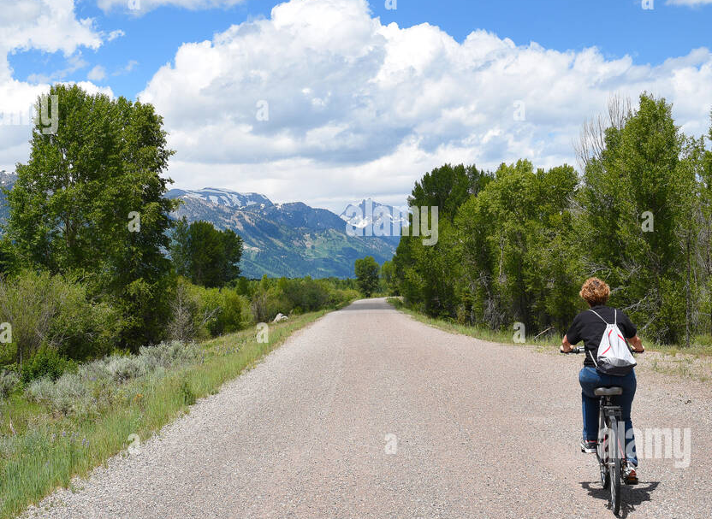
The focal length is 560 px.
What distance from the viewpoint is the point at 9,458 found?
858 centimetres

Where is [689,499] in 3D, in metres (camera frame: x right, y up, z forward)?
(3.18, -2.30, 5.09)

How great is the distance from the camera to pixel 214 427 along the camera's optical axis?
974 centimetres

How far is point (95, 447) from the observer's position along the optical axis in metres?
8.32

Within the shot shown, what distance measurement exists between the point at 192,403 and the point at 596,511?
30.6 ft

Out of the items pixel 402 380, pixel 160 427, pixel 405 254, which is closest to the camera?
pixel 160 427

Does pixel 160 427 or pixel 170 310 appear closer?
pixel 160 427

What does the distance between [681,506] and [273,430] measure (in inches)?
240

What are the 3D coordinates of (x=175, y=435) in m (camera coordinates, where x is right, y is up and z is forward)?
(-2.96, -2.92, 9.40)

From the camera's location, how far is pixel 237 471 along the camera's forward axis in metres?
6.98

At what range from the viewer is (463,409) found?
9.90 m

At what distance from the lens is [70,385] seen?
16.3 meters

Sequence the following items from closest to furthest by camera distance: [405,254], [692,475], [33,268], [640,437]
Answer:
[692,475] → [640,437] → [33,268] → [405,254]

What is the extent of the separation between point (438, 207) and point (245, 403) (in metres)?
51.0

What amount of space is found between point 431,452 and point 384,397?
4369mm

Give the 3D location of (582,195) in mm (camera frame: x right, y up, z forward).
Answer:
(11273, 3179, 26923)

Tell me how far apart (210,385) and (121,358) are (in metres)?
9.67

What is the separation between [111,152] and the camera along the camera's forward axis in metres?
32.4

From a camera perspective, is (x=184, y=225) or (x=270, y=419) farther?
(x=184, y=225)

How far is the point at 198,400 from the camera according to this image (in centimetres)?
1262

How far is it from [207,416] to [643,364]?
34.9ft

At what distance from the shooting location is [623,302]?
2485cm

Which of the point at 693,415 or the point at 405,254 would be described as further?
the point at 405,254
